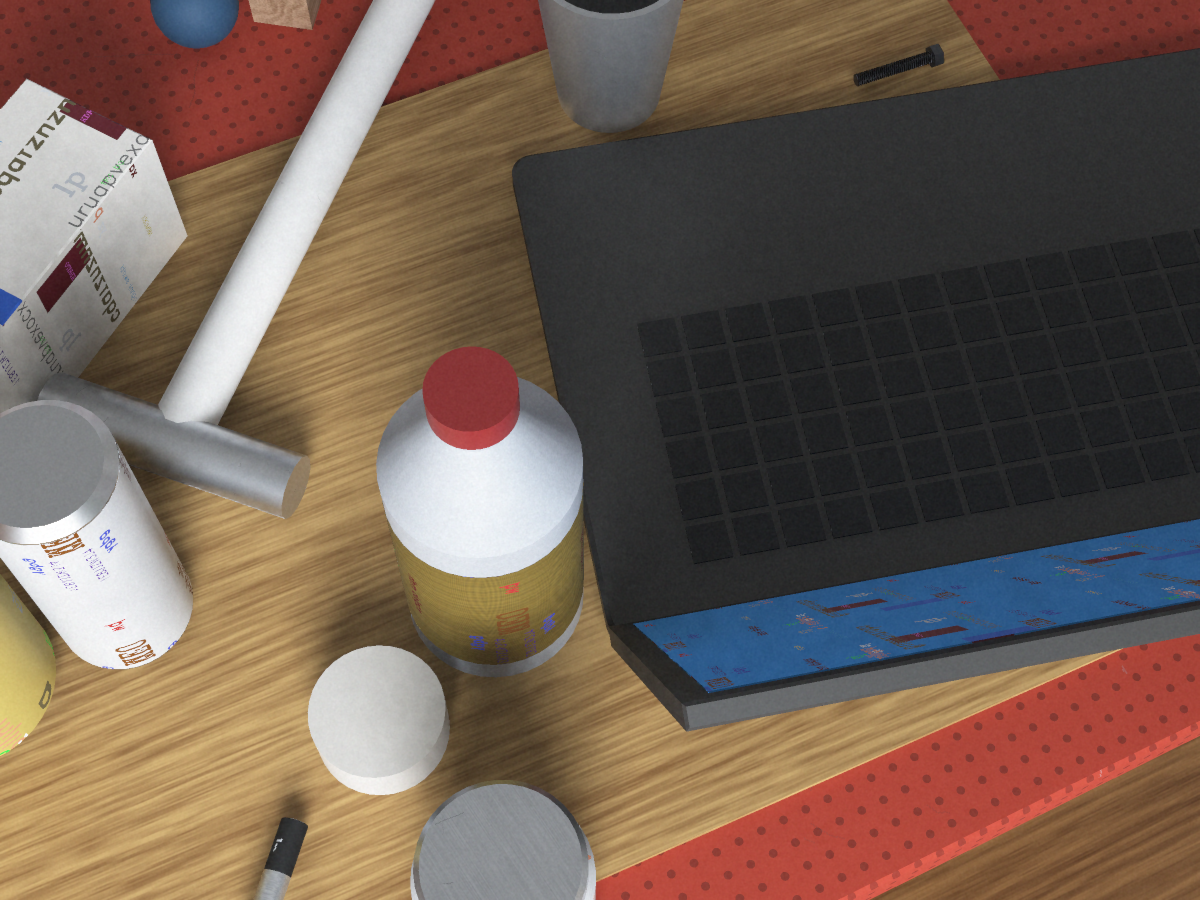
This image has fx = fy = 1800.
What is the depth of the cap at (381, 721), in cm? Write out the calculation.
Physical size ≈ 5.6 cm
Opposite edges: (347, 653), (413, 785)
Size in the image = √((413 − 347)² + (785 − 653)²) = 148 px
Distance = focal length × physical size / size in the image = 1800 × 5.6 / 148 = 68.1 cm
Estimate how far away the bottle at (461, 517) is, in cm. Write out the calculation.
Physical size ≈ 6.7 cm
Opposite edges: (391, 535), (583, 487)
Size in the image = √((583 − 391)² + (535 − 487)²) = 198 px
Distance = focal length × physical size / size in the image = 1800 × 6.7 / 198 = 60.9 cm
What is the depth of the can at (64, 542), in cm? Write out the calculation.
Physical size ≈ 5.1 cm
Opposite edges: (12, 571), (146, 499)
Size in the image = √((146 − 12)² + (571 − 499)²) = 152 px
Distance = focal length × physical size / size in the image = 1800 × 5.1 / 152 = 60.4 cm
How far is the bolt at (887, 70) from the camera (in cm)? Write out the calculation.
Physical size ≈ 4.4 cm
Opposite edges: (854, 82), (943, 52)
Size in the image = √((943 − 854)² + (82 − 52)²) = 94 px
Distance = focal length × physical size / size in the image = 1800 × 4.4 / 94 = 84.3 cm
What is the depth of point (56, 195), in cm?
71.3
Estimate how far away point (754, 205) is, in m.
0.786
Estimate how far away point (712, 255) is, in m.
0.775
